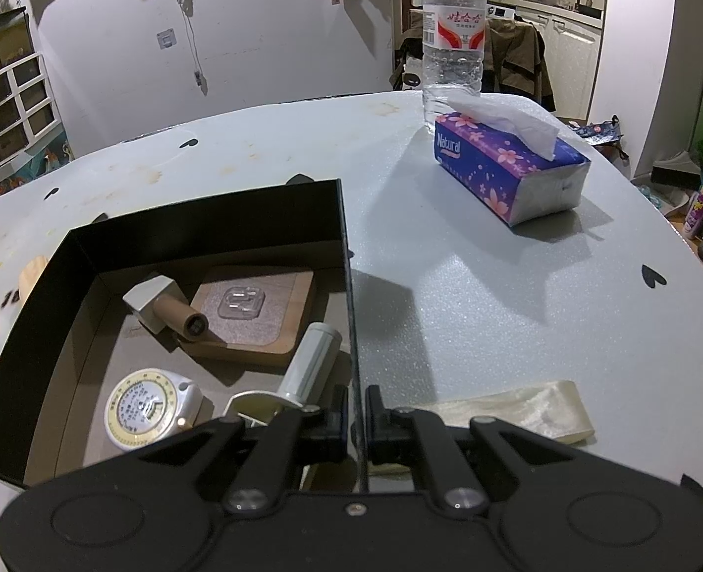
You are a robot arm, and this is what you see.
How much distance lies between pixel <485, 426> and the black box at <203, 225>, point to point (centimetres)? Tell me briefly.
~19.8 cm
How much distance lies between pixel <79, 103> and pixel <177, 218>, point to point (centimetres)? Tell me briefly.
~118.5 cm
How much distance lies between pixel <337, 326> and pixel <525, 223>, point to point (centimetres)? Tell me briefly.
~17.6 cm
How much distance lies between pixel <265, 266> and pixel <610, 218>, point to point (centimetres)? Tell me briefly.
~30.1 cm
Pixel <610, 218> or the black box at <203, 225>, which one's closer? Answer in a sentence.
The black box at <203, 225> is nearer.
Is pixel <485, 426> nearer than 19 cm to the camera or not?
yes
